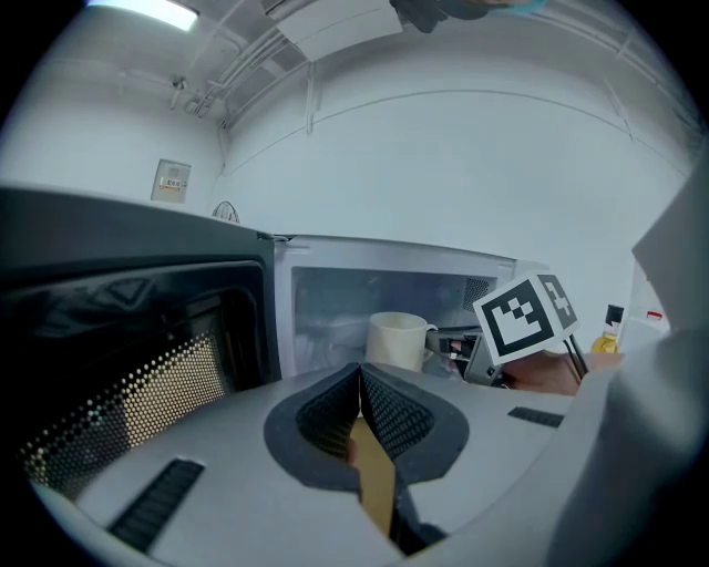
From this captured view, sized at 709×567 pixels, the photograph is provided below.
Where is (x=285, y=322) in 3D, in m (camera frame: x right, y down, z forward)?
(-0.071, 0.041, 0.159)

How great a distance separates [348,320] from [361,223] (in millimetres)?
696

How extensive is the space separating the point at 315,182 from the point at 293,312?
3.962ft

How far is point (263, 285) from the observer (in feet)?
0.40

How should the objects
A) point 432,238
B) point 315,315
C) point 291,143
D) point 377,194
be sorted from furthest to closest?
point 291,143
point 377,194
point 432,238
point 315,315

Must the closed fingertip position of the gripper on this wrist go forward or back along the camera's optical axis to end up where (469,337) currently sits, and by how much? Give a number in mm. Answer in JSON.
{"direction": "forward", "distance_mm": 45}

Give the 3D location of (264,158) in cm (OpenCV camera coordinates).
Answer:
(-91.8, -124.2, 132.8)

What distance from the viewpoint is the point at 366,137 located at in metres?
0.89

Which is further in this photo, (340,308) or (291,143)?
(291,143)

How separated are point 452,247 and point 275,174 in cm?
165.5

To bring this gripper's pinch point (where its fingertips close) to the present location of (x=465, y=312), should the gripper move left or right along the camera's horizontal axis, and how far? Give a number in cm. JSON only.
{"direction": "right", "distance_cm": 18.3}

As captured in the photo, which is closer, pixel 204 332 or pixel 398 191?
pixel 204 332

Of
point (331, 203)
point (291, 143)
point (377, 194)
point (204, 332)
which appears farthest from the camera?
point (291, 143)

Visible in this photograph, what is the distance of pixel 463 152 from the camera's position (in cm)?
66.5

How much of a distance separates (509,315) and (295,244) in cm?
20.2

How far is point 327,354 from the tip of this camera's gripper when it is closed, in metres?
0.21

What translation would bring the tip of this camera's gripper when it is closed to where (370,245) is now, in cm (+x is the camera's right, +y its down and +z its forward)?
(0.7, -9.0, 5.1)

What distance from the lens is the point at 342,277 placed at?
42.1 centimetres

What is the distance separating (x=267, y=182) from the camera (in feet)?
4.30

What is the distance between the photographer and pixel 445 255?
177 mm

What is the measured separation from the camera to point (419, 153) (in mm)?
768

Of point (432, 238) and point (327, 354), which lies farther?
point (432, 238)

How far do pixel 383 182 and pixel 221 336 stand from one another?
103.1 centimetres

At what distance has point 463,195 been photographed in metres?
0.70

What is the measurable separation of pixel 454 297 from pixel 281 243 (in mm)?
297

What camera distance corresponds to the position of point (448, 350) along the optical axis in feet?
0.60

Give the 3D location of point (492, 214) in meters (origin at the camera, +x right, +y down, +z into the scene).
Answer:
(0.673, -0.335, 0.653)
